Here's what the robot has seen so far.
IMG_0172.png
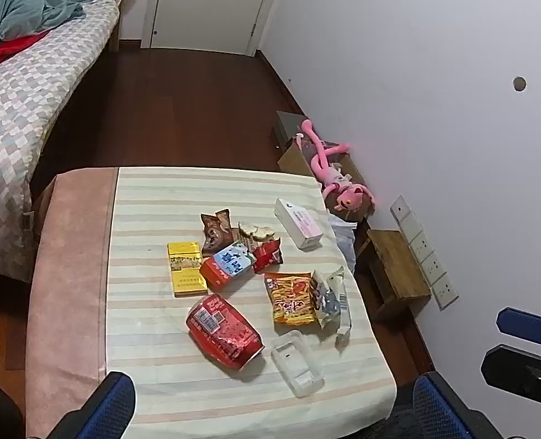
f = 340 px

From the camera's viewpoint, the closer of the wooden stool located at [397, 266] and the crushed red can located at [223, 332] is the crushed red can.
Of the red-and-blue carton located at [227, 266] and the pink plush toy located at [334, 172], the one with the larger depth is the pink plush toy.
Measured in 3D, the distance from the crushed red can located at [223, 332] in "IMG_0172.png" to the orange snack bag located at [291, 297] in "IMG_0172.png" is 15.2 centimetres.
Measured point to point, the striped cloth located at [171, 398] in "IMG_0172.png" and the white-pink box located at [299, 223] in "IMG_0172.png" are 40.4 centimetres apart.
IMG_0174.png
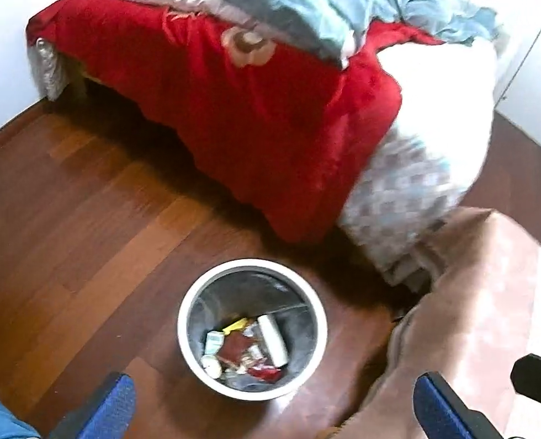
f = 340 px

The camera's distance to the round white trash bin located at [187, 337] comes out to 50.8 centimetres.
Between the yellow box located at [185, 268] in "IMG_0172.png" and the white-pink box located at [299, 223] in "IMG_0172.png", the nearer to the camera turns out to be the yellow box.
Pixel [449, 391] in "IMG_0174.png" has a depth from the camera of 8.4 centimetres.
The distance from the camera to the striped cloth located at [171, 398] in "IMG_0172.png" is 40.4 centimetres.
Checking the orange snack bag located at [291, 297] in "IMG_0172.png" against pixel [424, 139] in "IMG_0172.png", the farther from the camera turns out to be pixel [424, 139] in "IMG_0172.png".
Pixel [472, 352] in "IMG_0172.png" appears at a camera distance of 87.2 centimetres.
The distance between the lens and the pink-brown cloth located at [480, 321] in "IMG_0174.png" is 42.3 centimetres.
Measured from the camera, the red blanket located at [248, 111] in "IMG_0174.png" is 75.7 centimetres away.
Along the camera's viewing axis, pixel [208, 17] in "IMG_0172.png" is 229.0 centimetres out.
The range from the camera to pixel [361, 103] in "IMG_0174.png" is 63.6 centimetres.
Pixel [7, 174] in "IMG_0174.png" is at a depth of 99.8 centimetres.
